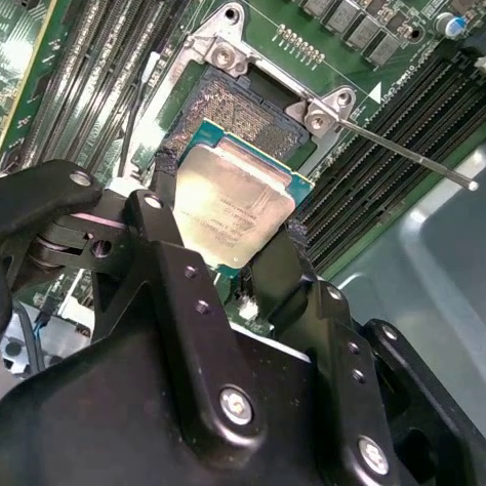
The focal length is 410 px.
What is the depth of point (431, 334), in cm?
15.5
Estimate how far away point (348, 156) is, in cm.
17.4
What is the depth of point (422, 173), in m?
0.18
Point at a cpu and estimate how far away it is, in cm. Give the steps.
Location: (236, 199)
Endpoints: (177, 171), (275, 231)
Apparent size = √((275 − 177)² + (231 − 171)²) = 115 px
True size ≈ 4.2 cm
Distance = focal length × true size / apparent size = 410 × 4.2 / 115 = 15.0 cm
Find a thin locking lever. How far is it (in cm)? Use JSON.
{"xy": [398, 150], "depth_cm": 13.0}
